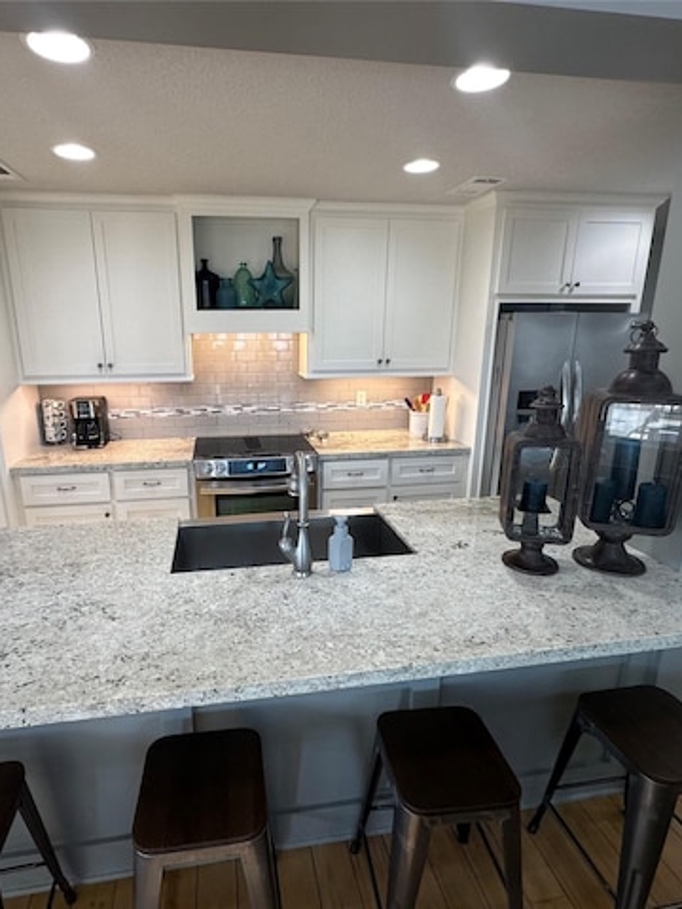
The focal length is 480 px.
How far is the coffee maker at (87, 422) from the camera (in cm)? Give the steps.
Edge pixels: (89, 396), (89, 449)
True size ≈ 35.3 cm
Apparent size = 449 - 396 = 53 px
Distance = focal length * true size / apparent size = 480 * 35.3 / 53 = 319.7 cm
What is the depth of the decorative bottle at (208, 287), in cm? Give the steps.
Edge pixels: (205, 258), (205, 309)
True size ≈ 32.8 cm
Apparent size = 309 - 258 = 51 px
Distance = focal length * true size / apparent size = 480 * 32.8 / 51 = 308.7 cm
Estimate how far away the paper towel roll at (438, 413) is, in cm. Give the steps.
Edge pixels: (438, 389), (435, 442)
True size ≈ 37.2 cm
Apparent size = sqrt((438 - 435)^2 + (442 - 389)^2) = 53 px
Distance = focal length * true size / apparent size = 480 * 37.2 / 53 = 336.9 cm
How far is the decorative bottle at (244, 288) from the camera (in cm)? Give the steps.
Edge pixels: (241, 262), (249, 308)
True size ≈ 30.5 cm
Apparent size = sqrt((249 - 241)^2 + (308 - 262)^2) = 47 px
Distance = focal length * true size / apparent size = 480 * 30.5 / 47 = 311.5 cm
